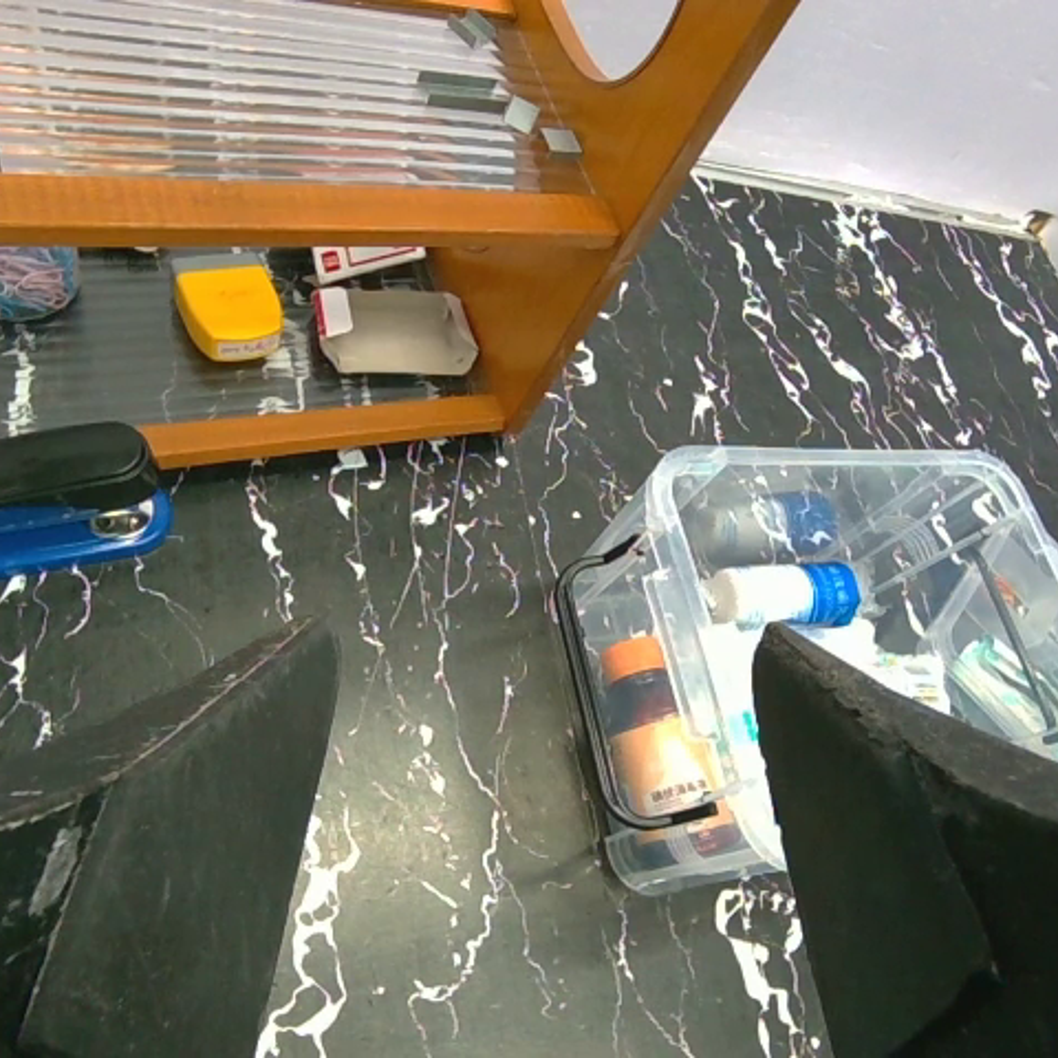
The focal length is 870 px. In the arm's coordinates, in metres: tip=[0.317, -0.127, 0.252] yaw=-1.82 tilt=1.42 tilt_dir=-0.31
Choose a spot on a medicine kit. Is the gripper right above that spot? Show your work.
Medicine kit: at (915, 563)
Where the gripper would land: (310, 863)
Offset right in the image ~ 0.285 m
Offset up in the image ~ 0.164 m
Image right, in the arm's axes = (cos(yaw), sin(yaw)) = (cos(-1.82), sin(-1.82)) = (-0.247, -0.969)
Image up, in the arm's axes = (-sin(yaw), cos(yaw)) = (0.969, -0.247)
Move = offset right * image right + offset up * image up = 0.285 * (-0.247, -0.969) + 0.164 * (0.969, -0.247) = (0.089, -0.317) m
New position = tip + move = (0.317, -0.127) + (0.089, -0.317) = (0.406, -0.444) m
Length of the move = sqrt(0.089**2 + (-0.317)**2) = 0.329 m
Lined up (within 0.02 m)? 0.329 >= 0.02, so no
